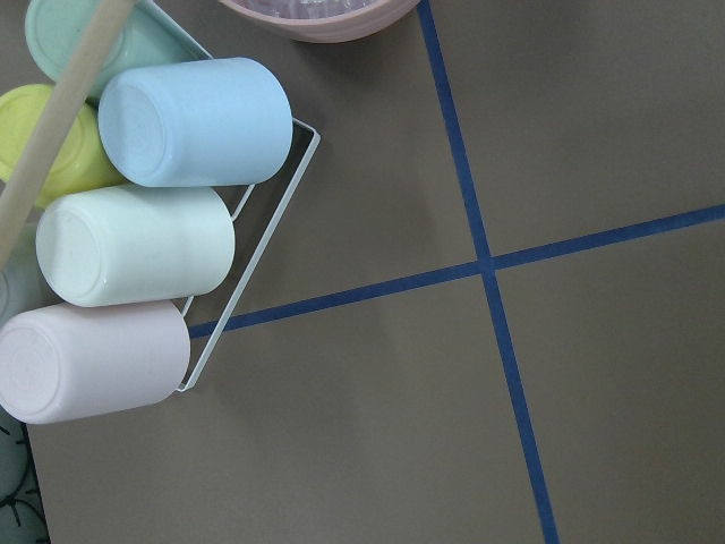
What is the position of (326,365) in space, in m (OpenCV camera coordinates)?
(-0.028, 0.069, 0.405)

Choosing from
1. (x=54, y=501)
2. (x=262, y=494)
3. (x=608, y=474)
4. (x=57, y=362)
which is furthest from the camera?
(x=54, y=501)

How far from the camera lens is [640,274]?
372 millimetres

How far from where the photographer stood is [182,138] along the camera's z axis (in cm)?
26.1

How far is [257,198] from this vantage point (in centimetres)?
41.1

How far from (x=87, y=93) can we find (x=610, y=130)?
333 millimetres

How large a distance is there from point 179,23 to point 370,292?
26.6 cm

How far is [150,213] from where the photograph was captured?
0.916 feet

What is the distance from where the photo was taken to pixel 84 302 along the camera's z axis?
26.6 cm

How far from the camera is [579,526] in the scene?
37.7 centimetres

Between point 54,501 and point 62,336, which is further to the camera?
point 54,501

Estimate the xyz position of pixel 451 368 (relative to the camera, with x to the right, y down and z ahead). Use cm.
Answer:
(6.6, 7.0, 39.1)

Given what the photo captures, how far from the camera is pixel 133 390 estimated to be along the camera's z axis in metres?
0.295

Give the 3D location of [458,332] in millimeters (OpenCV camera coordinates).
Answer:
(70, 43, 390)

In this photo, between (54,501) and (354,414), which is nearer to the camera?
(354,414)

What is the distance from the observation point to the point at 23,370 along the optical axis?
262mm

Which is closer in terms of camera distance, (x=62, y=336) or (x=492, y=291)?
(x=62, y=336)

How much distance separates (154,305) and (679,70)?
1.266 feet

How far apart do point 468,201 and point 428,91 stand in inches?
3.46

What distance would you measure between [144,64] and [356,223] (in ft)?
0.592

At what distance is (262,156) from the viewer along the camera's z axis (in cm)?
30.7

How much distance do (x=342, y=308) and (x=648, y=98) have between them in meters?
0.267

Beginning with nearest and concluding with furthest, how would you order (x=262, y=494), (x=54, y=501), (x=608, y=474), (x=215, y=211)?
(x=215, y=211) → (x=608, y=474) → (x=262, y=494) → (x=54, y=501)
